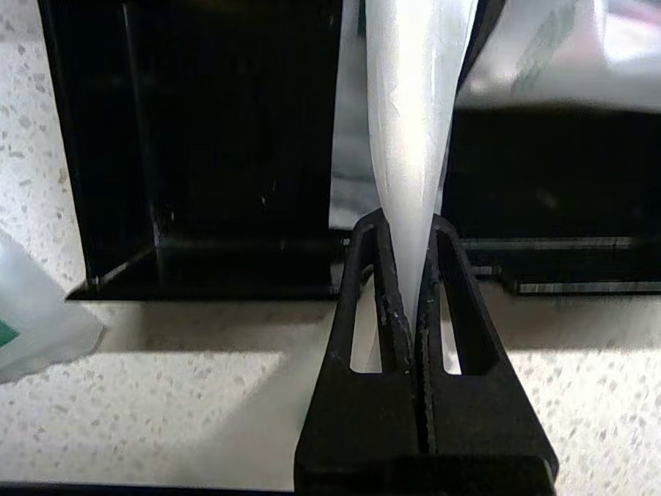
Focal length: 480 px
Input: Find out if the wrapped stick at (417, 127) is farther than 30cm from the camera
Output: no
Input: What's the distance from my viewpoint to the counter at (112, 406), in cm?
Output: 21.2
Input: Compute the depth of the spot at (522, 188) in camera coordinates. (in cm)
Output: 16.2
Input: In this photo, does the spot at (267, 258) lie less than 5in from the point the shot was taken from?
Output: no
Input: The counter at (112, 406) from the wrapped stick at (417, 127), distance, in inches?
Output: 7.0
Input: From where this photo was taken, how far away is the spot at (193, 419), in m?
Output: 0.210
